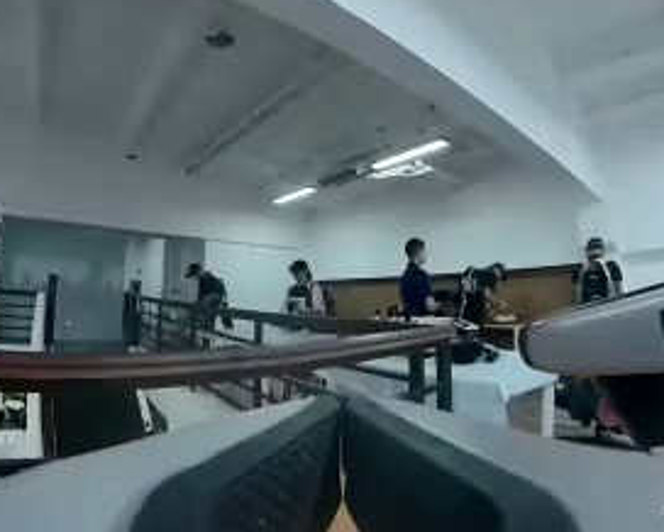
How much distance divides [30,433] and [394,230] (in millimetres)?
6454

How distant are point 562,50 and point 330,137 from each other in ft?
11.97

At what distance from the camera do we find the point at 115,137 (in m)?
5.79

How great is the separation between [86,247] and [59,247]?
50.2 centimetres

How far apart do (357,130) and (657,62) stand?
13.771ft

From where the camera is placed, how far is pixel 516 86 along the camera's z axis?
2.47 metres

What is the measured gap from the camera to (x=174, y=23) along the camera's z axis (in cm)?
314.6

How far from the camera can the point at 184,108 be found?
4951 millimetres

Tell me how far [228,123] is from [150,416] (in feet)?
15.34

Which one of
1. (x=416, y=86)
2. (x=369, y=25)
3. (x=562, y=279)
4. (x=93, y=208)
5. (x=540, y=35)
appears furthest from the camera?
(x=93, y=208)

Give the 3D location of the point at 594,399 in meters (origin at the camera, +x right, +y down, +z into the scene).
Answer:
(1.661, 0.896, 2.031)

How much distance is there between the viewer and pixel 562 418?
105.40 inches

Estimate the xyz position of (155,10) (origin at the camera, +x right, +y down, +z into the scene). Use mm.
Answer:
(-1800, -2501, 2947)

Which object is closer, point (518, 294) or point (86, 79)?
point (86, 79)

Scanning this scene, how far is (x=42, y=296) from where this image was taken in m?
4.95

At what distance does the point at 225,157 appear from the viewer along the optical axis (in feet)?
22.82

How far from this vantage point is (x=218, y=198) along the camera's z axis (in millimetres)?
7302

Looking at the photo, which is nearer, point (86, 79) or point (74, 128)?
point (86, 79)

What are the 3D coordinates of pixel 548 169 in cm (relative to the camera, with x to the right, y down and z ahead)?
(207.3, -88.5, 313.0)

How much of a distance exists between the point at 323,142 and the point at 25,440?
5960 mm

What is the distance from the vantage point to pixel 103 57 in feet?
11.80

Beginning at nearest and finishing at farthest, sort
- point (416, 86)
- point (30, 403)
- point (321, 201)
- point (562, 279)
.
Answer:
point (416, 86)
point (30, 403)
point (562, 279)
point (321, 201)
